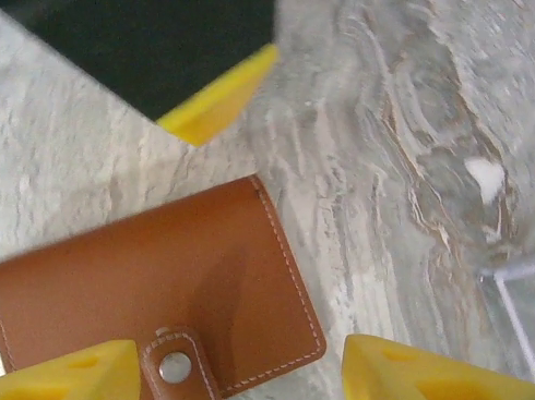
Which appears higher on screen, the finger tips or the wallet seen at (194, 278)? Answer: The wallet seen at (194, 278)
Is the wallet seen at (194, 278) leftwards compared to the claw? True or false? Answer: True
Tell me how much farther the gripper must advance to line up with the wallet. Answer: 2.1 inches
